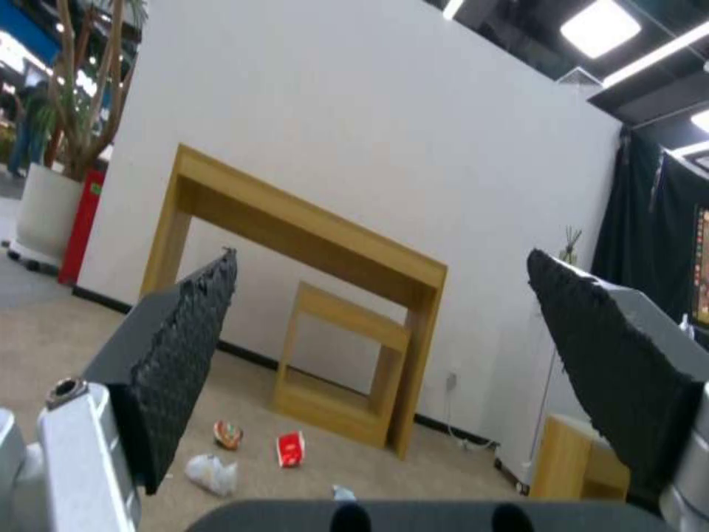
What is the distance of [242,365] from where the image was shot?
2.00 meters

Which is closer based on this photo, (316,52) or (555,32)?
(316,52)

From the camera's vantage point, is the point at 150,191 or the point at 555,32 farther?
the point at 555,32

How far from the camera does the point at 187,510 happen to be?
34.35 inches

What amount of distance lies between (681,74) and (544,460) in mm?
5002

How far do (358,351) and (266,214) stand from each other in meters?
0.91

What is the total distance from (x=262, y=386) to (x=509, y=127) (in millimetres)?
1984

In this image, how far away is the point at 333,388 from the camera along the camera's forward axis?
6.332 feet

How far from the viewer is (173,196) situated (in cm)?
149.6

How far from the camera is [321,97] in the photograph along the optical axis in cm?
215.4

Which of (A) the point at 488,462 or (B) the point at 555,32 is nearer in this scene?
(A) the point at 488,462

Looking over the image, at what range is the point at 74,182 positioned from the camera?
2.09 metres

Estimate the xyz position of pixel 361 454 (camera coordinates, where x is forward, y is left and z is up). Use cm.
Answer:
(155.7, -3.9, -62.6)

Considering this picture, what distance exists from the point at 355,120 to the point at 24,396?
5.874ft

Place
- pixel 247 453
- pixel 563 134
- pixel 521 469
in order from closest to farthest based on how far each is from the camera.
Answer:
1. pixel 247 453
2. pixel 521 469
3. pixel 563 134

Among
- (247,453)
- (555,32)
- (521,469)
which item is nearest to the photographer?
(247,453)

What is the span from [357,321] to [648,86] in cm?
543.4

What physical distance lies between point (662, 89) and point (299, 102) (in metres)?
5.27

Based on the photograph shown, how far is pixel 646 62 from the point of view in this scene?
393.5cm

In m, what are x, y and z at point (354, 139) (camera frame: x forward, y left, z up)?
(2.191, -0.009, 0.583)

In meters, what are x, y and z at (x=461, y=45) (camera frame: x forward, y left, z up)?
(2.291, -0.712, 1.072)

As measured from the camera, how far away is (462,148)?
2.31 metres

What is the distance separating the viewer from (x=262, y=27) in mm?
2092
